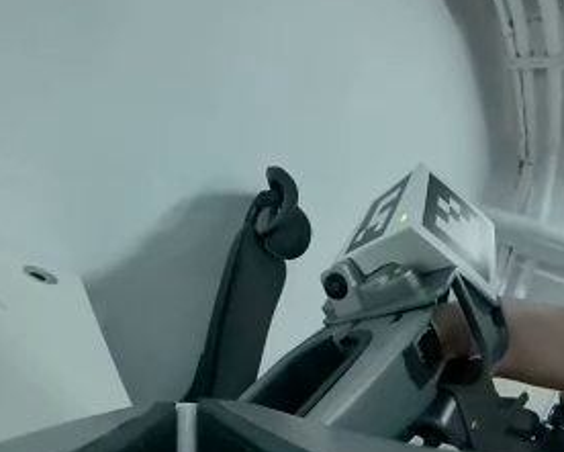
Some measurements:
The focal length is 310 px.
Prompt: Could you check if the point at (199,37) is closer to the camera than 100 cm? Format: JSON
Response: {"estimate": true}

Prompt: Could you check if the point at (458,305) is closer to the camera than 20 cm? Format: JSON
Response: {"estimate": true}

Prompt: Could you check if the point at (39,448) is closer to the camera than 2 cm? Format: JSON
Response: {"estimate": false}

Prompt: Could you check if the point at (407,41) is closer to the camera than 200 cm? Format: JSON
Response: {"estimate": true}

Prompt: Could you check if the point at (428,430) is closer to the camera than 37 cm? Format: JSON
Response: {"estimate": true}

